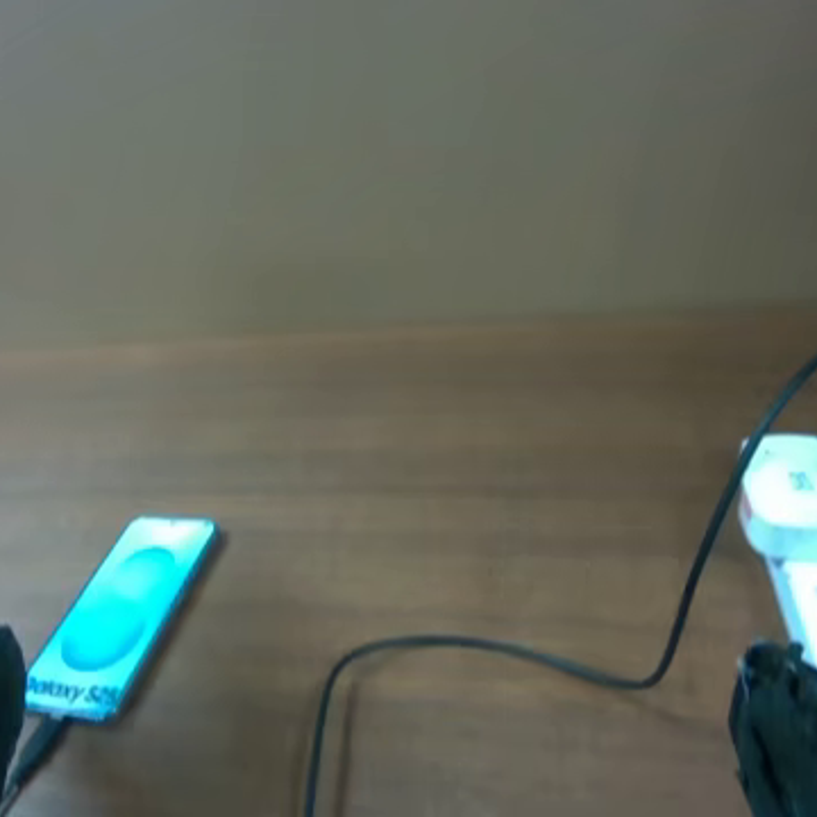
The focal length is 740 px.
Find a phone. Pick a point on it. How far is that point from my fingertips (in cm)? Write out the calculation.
Where the fingertips would meet: pixel (379, 676), depth ≈ 9.5 cm
Phone: pixel (87, 666), depth ≈ 41.0 cm
Forward = object depth − fingertip depth = 41.0 − 9.5 = 31.5 cm
Right of the fingertips ≈ -16.4 cm
Down from the fingertips ≈ 11.0 cm
Straight-line distance = √(forward² + right² + down²) = √(31.5² + (-16.4)² + 11.0²) = 37.2 cm
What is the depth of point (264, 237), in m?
0.669
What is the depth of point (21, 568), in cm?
49.9
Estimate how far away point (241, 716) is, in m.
0.380
